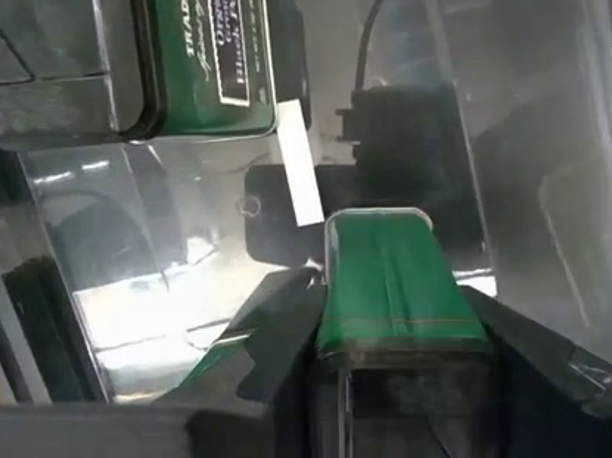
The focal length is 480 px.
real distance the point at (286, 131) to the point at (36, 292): 10.7 centimetres.
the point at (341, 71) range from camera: 15.2 centimetres.
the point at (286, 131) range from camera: 15.9 centimetres.
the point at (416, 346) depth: 7.5 centimetres.
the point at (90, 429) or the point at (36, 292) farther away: The point at (36, 292).
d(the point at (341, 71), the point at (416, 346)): 10.4 centimetres.
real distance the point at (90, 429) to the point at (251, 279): 13.6 centimetres.
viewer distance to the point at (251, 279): 17.3 centimetres.
